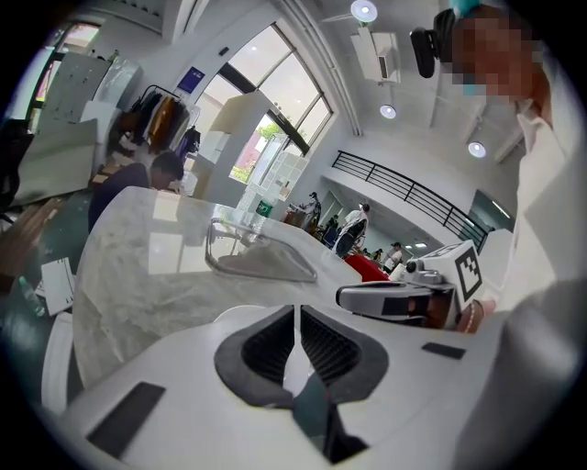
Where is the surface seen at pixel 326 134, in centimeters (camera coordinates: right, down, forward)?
(108.7, -351.7, 415.7)

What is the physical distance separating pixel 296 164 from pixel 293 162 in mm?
129

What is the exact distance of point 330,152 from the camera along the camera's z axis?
190.13 inches

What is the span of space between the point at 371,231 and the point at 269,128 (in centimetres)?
623.4

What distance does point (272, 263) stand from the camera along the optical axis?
0.411 meters

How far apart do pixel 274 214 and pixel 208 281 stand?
120.58 inches

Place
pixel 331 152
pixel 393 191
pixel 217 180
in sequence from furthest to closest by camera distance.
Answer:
pixel 331 152
pixel 393 191
pixel 217 180

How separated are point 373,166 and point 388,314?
223.19 inches

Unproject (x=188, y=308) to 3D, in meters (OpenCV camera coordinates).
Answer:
(-0.154, 0.108, 0.156)

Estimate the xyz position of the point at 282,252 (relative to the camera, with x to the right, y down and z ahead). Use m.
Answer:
(-0.049, 0.069, 0.519)

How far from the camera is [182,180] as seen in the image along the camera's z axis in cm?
207.6

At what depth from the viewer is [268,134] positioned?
3.666 m

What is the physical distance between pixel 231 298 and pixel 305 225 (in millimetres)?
4831

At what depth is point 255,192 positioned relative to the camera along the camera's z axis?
10.584 ft

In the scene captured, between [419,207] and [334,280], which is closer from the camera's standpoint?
[334,280]

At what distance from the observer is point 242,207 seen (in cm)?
345.2

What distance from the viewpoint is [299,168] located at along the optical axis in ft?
10.260

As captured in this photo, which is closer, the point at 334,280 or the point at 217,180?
the point at 334,280

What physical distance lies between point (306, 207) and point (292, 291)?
484.3 cm

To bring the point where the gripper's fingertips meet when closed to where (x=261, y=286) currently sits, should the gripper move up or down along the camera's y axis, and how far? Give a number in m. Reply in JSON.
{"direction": "down", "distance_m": 0.065}

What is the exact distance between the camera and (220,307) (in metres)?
0.193

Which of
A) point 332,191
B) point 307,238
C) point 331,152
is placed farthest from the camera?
point 332,191

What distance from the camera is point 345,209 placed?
6.865 meters

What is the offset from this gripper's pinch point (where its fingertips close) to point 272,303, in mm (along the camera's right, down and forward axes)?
(-54, 90, 159)

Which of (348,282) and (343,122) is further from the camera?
(343,122)

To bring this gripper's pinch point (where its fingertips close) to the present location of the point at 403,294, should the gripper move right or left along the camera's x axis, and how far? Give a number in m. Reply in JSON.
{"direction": "right", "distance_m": 0.110}

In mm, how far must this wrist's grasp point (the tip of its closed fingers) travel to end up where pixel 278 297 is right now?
209
